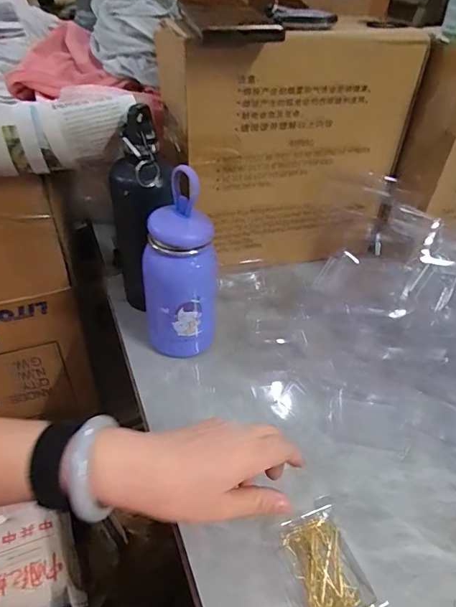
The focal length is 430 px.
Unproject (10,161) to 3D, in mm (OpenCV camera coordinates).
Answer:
(-217, -138, 455)

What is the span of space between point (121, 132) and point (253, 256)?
239 mm

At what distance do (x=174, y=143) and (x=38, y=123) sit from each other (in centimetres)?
18.9

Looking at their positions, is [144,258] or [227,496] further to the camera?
[144,258]

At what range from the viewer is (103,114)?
1.458ft

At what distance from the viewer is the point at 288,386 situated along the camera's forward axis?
441 mm

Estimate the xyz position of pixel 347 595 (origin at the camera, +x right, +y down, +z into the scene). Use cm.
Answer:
(8.6, 21.2, 28.5)

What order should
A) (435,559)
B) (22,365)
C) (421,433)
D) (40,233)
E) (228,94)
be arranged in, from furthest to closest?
(22,365) > (40,233) > (228,94) > (421,433) > (435,559)

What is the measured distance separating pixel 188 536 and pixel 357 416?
205 millimetres

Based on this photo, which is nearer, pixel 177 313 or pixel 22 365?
pixel 177 313

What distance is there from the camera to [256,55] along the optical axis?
0.462 meters

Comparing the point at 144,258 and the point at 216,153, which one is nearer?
the point at 144,258

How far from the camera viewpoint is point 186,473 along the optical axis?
26.0 cm

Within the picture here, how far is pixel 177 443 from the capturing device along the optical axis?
279 mm

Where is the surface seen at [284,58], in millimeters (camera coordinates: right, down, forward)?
(59, -246, 469)

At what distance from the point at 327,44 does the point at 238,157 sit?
14.0cm

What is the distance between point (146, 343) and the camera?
0.491 metres

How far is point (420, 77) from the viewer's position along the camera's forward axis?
1.747 feet

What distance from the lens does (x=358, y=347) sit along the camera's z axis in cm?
47.6

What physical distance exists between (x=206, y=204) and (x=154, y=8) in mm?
252

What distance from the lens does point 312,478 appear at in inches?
14.40

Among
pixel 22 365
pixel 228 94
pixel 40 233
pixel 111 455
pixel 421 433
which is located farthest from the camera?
pixel 22 365

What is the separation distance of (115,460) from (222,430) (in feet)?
0.238
